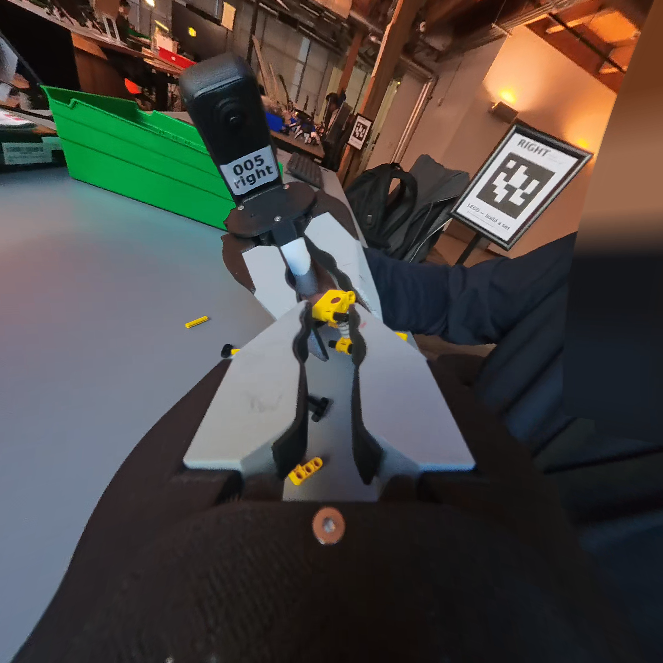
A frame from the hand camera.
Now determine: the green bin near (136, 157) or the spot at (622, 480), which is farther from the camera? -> green bin near (136, 157)
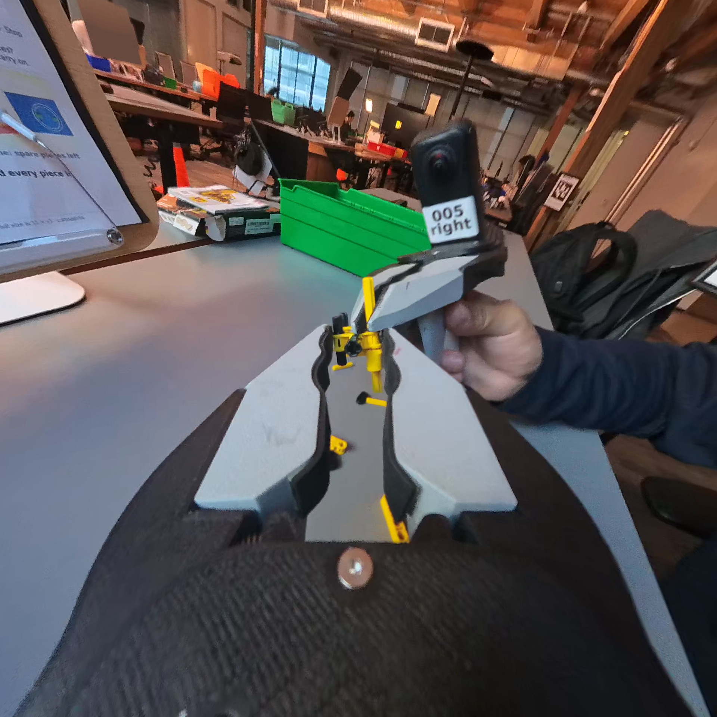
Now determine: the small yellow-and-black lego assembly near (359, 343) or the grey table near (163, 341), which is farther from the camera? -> grey table
